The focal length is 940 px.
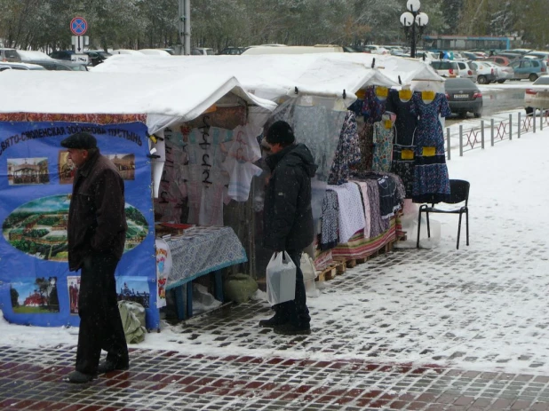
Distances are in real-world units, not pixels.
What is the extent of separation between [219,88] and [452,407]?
3.45 metres

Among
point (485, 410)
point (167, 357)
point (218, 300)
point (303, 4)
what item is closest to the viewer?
point (485, 410)

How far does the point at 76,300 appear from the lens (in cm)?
784

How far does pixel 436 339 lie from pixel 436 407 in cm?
165

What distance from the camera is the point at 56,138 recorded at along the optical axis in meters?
7.84

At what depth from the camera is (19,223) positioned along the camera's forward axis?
313 inches

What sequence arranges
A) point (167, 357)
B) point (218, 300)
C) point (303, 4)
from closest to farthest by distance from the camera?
point (167, 357), point (218, 300), point (303, 4)

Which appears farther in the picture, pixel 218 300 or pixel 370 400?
pixel 218 300

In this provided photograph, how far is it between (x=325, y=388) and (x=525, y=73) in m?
52.4

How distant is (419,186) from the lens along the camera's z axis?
11.8 meters

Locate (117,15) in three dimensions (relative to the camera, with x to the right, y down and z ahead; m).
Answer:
(-7.68, -9.31, 46.09)

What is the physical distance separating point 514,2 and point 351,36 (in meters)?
19.6

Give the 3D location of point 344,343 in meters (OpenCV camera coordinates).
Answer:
(0.55, 1.10, 7.45)

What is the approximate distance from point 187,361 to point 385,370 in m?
1.46

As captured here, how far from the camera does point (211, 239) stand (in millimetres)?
8586

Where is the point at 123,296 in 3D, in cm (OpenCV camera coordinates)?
(-126, 76, 780)

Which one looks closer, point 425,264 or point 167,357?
point 167,357

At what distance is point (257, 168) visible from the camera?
30.3ft

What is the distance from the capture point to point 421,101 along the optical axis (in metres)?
11.7

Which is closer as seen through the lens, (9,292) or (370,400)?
(370,400)

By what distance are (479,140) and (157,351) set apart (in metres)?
17.1

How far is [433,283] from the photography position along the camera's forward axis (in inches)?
383

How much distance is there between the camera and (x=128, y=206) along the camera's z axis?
25.4 ft
